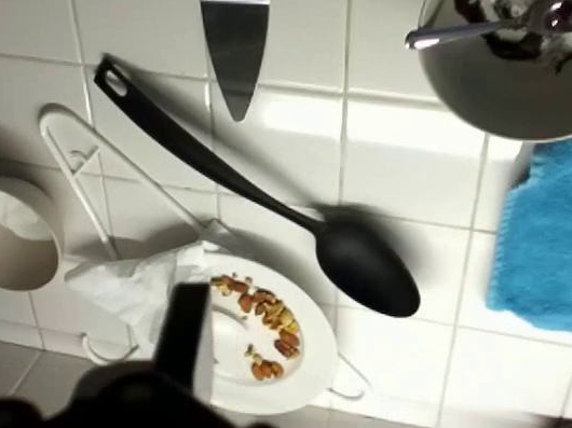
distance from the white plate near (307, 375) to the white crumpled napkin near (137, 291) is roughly 0.182 meters
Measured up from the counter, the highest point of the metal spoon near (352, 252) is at 0.033 meters.
